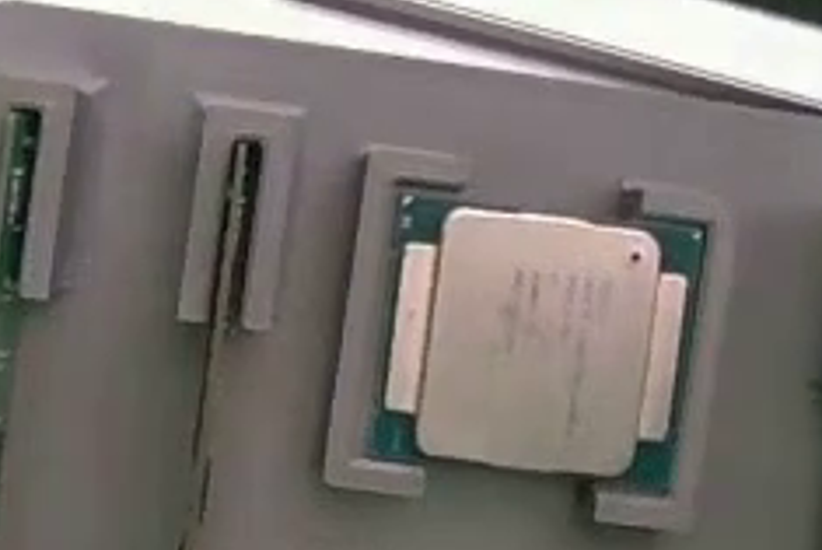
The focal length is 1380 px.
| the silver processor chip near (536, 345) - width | 3.7 centimeters. |
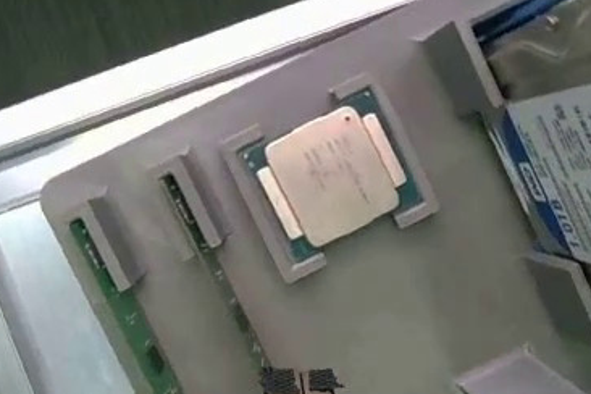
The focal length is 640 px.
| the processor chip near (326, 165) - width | 3.8 centimeters. |
